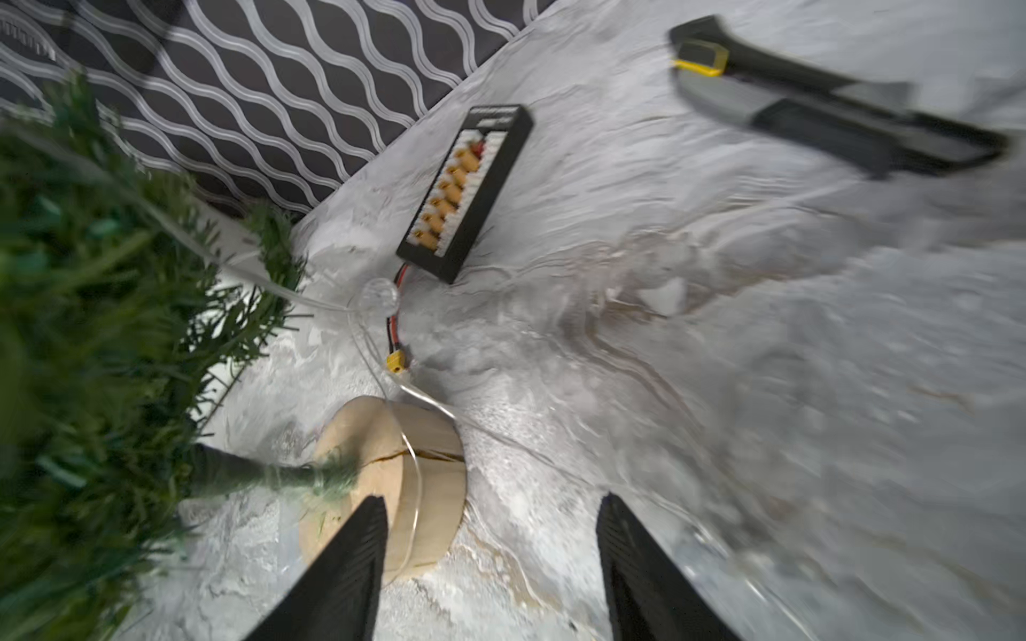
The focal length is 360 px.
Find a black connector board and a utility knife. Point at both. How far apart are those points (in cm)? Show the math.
Black connector board: at (466, 188), depth ≈ 28.8 cm
Utility knife: at (832, 106), depth ≈ 15.3 cm
Offset in the image plane ≈ 16.9 cm
Depth offset = 28.8 − 15.3 = 13.5 cm
Straight-line distance = √(offset in the image plane² + depth offset²) = √(16.9² + 13.5²) = 21.6 cm
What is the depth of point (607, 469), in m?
0.170
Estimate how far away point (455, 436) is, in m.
0.227
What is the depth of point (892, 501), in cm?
11.5
